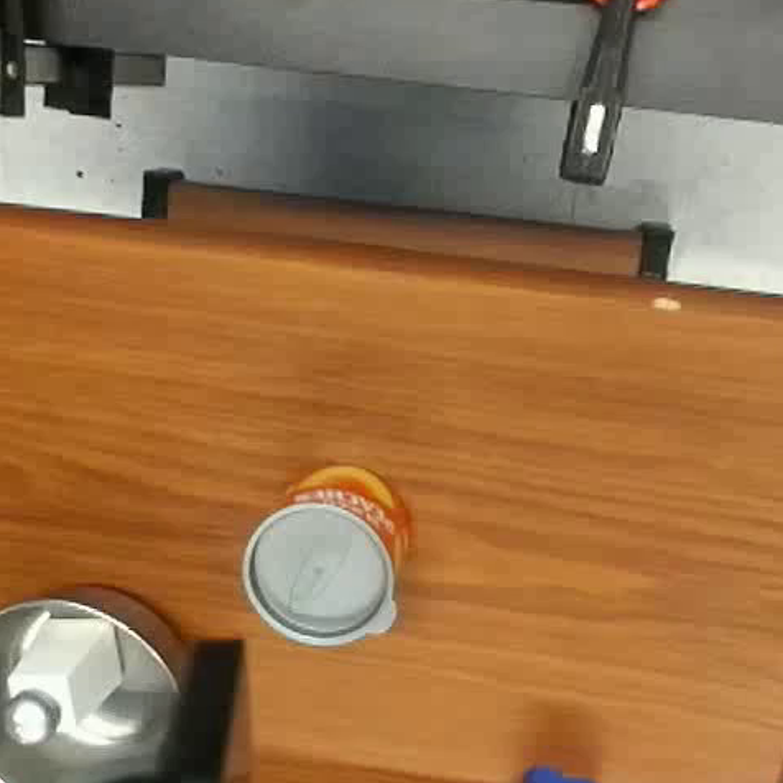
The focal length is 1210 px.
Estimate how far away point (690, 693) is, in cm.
56.5
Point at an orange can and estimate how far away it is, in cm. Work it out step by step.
Location: (324, 558)
Edge pixels: (305, 644), (348, 467)
Size in the image = √((348 − 305)² + (644 − 467)²) = 182 px
Physical size ≈ 8.1 cm
Depth = focal length × physical size / size in the image = 1210 × 8.1 / 182 = 53.9 cm
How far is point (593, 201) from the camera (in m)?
1.200
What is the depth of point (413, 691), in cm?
59.0
